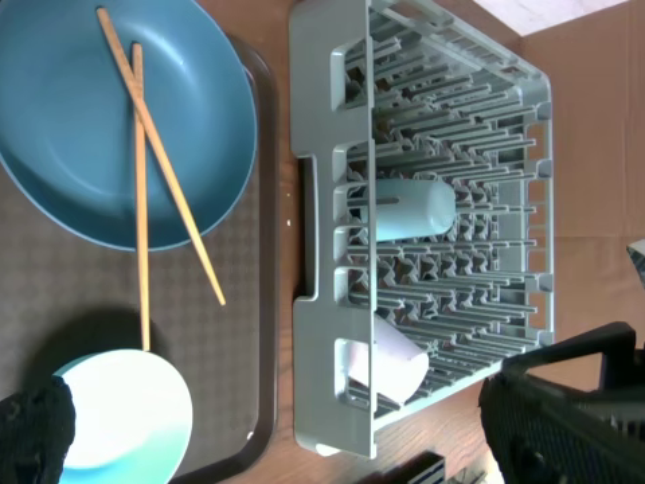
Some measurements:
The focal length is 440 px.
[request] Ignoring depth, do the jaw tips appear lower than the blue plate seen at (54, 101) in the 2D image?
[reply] Yes.
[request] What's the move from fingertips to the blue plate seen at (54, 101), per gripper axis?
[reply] 15.8 centimeters to the left, 2.6 centimeters up and 25.4 centimeters forward.
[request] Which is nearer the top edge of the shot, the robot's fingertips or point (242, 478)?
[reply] The robot's fingertips.
